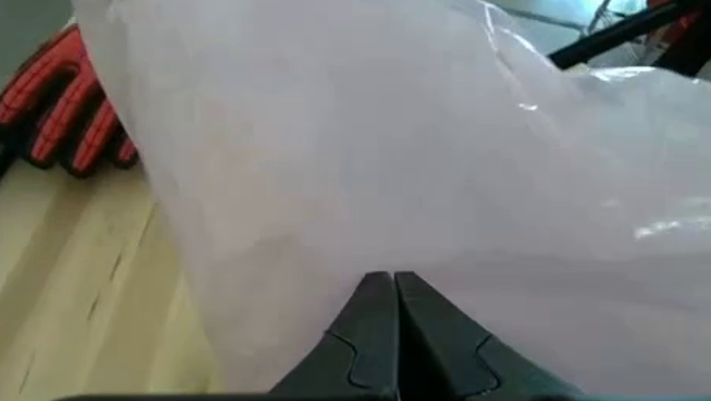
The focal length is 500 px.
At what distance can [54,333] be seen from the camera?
1.259 ft

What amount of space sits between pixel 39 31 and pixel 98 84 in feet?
5.769

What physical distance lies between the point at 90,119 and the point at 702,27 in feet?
2.220

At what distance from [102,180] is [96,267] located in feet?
0.328

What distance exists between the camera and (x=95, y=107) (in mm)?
467

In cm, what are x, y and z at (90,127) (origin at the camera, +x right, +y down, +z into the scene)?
(-24.1, -6.6, 45.4)

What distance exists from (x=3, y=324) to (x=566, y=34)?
2.757 metres

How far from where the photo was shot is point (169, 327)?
1.334 ft

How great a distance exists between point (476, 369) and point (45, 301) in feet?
1.415

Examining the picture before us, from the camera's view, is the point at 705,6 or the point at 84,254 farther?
the point at 705,6

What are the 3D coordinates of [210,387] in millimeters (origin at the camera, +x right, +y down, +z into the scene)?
(-111, 144, 382)

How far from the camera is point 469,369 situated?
0.063 metres

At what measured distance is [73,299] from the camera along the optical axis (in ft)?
1.326

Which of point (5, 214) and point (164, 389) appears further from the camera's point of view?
point (5, 214)

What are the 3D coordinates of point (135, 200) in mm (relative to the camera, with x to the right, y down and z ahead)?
(-211, 0, 478)

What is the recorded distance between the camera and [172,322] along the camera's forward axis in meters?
0.409

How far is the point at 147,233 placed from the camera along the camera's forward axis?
1.504 ft

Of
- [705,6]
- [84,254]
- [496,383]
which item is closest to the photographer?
[496,383]

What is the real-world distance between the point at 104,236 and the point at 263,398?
1.535 feet

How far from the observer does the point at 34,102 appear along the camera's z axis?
441 mm

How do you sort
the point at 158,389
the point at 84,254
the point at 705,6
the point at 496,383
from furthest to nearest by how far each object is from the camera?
the point at 705,6, the point at 84,254, the point at 158,389, the point at 496,383

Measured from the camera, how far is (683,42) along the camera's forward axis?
0.606m
